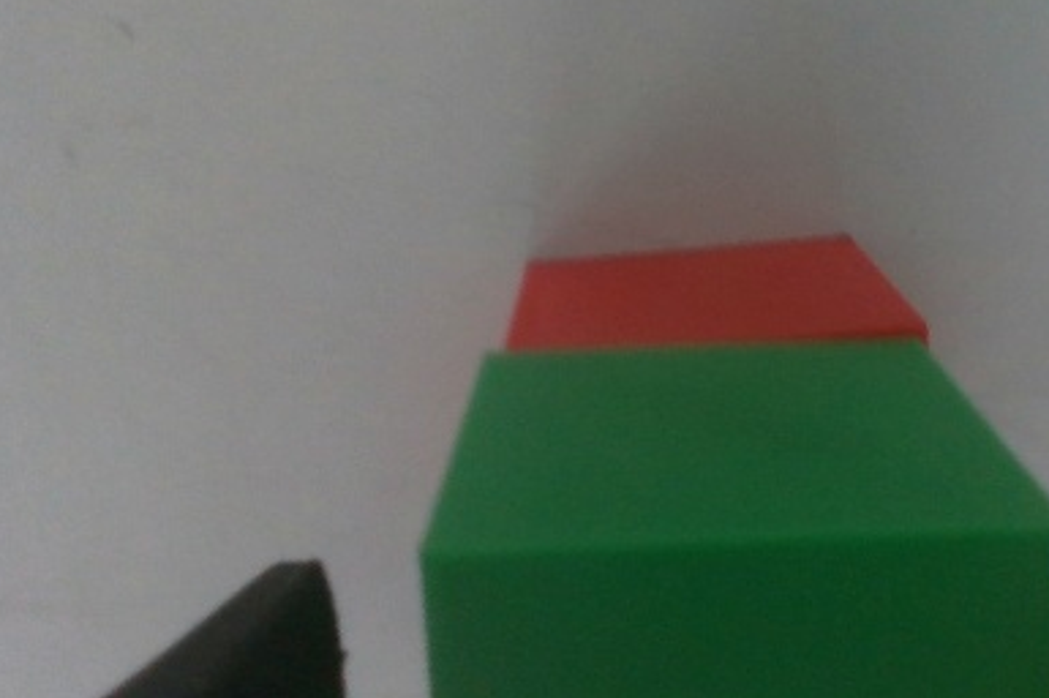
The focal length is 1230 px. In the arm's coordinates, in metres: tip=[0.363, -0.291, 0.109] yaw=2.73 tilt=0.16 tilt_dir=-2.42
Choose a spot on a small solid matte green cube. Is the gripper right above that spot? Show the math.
Small solid matte green cube: pixel (745, 554)
Where the gripper would land: (733, 630)
Offset right in the picture ≈ 0.000 m
Offset up in the picture ≈ 0.013 m
Picture right, in the arm's axes = (cos(yaw), sin(yaw)) = (cos(2.73), sin(2.73)) = (-0.916, 0.400)
Picture up, in the arm's axes = (-sin(yaw), cos(yaw)) = (-0.400, -0.916)
Move = offset right × picture right + offset up × picture up = 0.000 × (-0.916, 0.400) + 0.013 × (-0.400, -0.916) = (-0.005, -0.012) m
Goal = tip + move = (0.363, -0.291) + (-0.005, -0.012) = (0.358, -0.303) m
Length of the move = √((-0.005)² + (-0.012)²) = 0.013 m
Lined up (within 0.02 m)? 0.013 < 0.02, so yes
